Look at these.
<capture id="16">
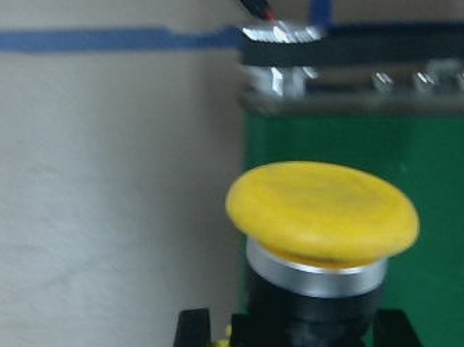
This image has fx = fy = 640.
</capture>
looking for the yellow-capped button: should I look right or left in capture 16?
Right
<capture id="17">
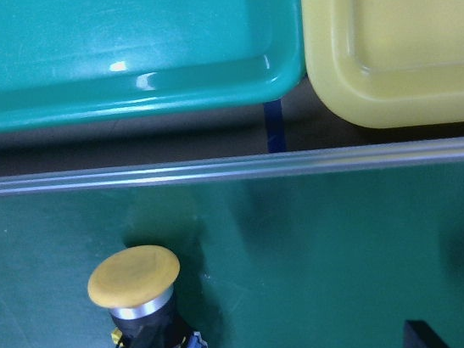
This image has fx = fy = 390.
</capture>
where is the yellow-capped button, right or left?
Left
